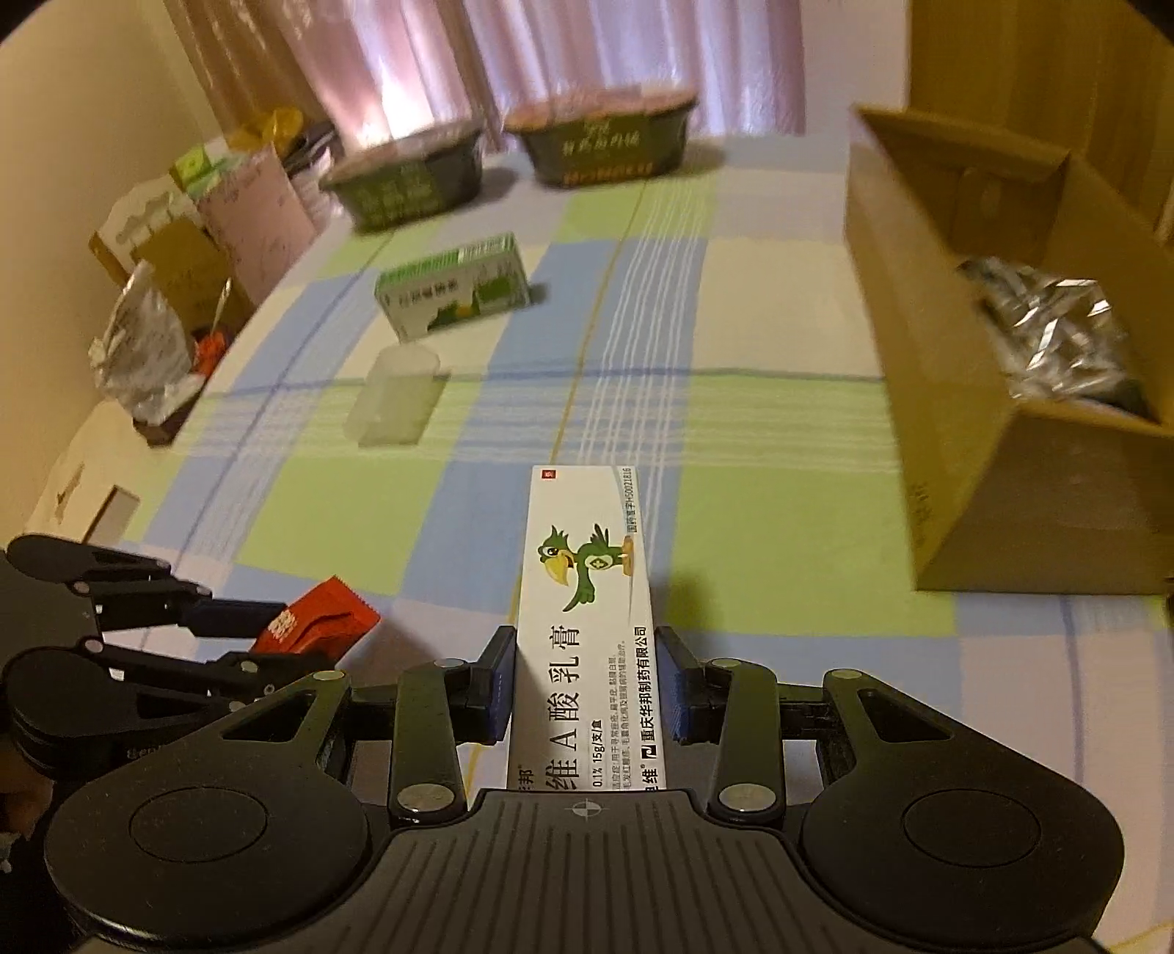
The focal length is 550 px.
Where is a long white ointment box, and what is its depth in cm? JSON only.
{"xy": [587, 624], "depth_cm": 14.1}
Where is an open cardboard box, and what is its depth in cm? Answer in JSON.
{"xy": [976, 411], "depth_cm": 16.4}
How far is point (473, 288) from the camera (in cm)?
39.7
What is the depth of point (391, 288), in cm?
38.3
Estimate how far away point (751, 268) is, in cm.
39.9
